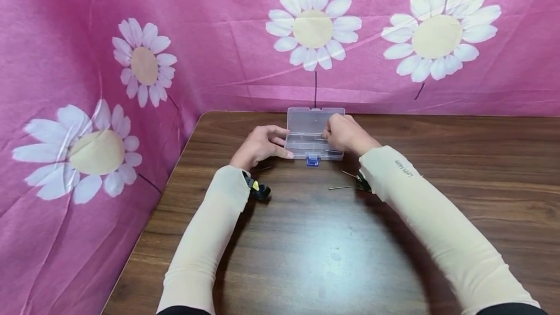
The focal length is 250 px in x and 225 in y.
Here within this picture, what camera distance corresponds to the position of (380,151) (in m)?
0.395

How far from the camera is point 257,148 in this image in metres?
0.508

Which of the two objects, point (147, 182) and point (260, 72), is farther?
point (260, 72)

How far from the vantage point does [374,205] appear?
19.89 inches

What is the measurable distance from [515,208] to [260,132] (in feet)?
1.676

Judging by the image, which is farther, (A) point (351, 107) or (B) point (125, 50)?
(A) point (351, 107)

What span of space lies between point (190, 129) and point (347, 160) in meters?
0.430

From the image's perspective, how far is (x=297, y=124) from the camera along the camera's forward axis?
24.08 inches

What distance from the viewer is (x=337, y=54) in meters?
0.516

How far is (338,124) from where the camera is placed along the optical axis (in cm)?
48.1

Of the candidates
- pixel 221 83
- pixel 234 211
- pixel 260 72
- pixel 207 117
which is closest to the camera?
pixel 234 211

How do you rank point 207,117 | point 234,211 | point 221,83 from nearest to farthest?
point 234,211, point 221,83, point 207,117

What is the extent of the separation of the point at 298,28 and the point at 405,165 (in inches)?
13.97

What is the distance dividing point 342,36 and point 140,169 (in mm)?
484

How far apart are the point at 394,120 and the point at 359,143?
0.807 ft

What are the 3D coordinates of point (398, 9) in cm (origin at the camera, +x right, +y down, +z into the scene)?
(21.1, -29.1, 42.5)

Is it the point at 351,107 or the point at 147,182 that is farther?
the point at 351,107

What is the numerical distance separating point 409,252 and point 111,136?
53.8cm

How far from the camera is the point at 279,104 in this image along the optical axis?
65.6 centimetres

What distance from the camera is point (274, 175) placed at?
1.901 ft

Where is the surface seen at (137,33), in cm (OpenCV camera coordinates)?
(-26.8, -26.0, 47.6)

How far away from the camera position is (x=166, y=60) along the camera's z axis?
1.842 feet

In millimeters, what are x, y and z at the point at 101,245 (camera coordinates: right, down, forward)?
(-303, 165, 457)
